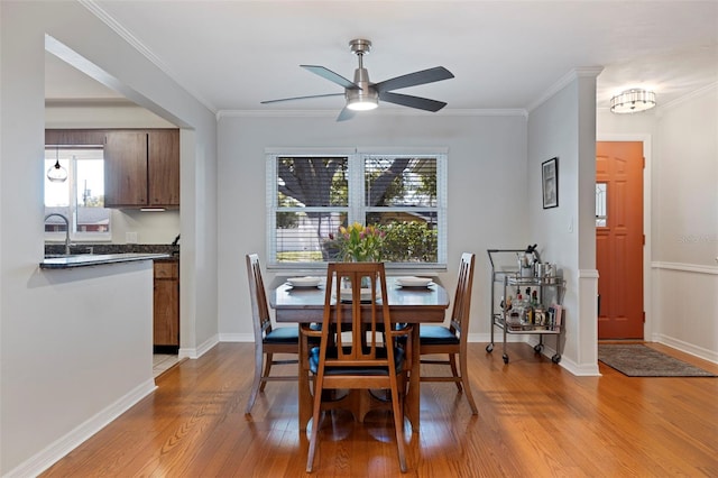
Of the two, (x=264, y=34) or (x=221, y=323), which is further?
(x=221, y=323)

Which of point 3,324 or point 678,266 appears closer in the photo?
point 3,324

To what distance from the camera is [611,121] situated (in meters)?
5.16

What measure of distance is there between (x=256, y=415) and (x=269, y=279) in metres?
2.27

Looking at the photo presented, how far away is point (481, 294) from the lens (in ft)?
16.8

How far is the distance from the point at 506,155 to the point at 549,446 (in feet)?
10.8

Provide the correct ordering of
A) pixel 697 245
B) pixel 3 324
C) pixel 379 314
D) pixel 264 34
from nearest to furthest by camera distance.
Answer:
pixel 3 324 < pixel 379 314 < pixel 264 34 < pixel 697 245

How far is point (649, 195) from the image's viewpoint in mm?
5152

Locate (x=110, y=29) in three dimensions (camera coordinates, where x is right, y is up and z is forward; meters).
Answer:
(-1.48, 1.25, 2.95)

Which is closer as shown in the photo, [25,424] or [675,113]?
[25,424]

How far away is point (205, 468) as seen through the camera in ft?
7.58

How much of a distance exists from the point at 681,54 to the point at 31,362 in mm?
4447

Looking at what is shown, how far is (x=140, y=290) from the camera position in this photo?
3.30 m

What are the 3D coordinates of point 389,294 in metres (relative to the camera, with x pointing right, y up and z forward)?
(0.18, -0.33, 2.95)

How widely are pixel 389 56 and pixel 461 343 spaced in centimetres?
208

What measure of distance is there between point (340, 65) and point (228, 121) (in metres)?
1.82

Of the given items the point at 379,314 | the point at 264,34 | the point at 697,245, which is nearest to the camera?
the point at 379,314

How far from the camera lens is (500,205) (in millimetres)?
5125

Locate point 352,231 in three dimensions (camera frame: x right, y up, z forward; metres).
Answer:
(-0.04, 0.04, 2.82)

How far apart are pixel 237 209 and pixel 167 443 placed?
9.57 ft

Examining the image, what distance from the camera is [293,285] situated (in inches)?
130

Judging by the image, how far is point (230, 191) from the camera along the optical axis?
5137 mm

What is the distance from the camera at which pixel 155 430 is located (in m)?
2.76
